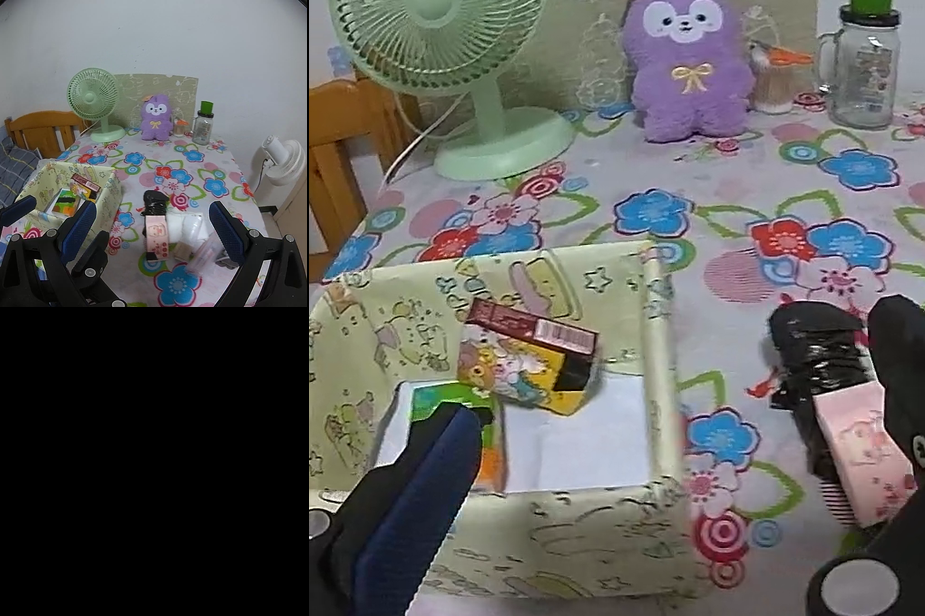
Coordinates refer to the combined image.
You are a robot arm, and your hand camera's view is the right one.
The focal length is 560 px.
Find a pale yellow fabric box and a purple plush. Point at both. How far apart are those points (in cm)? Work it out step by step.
Pale yellow fabric box: pixel (553, 545), depth: about 18.5 cm
Purple plush: pixel (688, 53), depth: about 59.4 cm
Gap across the image: about 33.4 cm
Depth gap = 59.4 - 18.5 = 40.9 cm
Distance = sqrt(gap across the image^2 + depth gap^2) = sqrt(33.4^2 + 40.9^2) = 52.8 cm
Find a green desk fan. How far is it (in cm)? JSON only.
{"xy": [443, 19], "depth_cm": 43.6}
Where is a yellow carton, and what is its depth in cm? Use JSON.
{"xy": [528, 375], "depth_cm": 29.0}
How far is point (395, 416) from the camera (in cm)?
30.9
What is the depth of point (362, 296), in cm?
29.0
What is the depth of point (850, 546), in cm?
24.3
